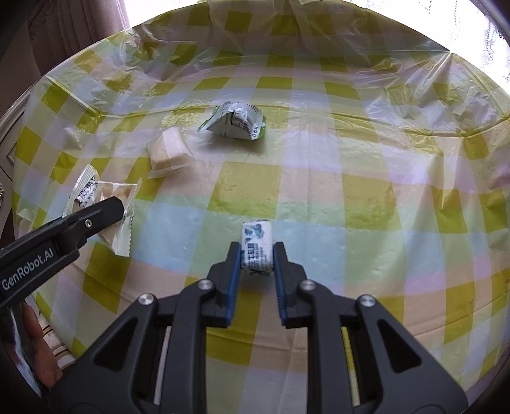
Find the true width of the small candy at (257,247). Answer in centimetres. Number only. 1.9
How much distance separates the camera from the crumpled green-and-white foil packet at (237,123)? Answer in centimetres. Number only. 18.6
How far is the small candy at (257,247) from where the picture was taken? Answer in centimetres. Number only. 11.4
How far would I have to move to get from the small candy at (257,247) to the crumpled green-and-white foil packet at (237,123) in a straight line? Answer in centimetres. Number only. 12.8
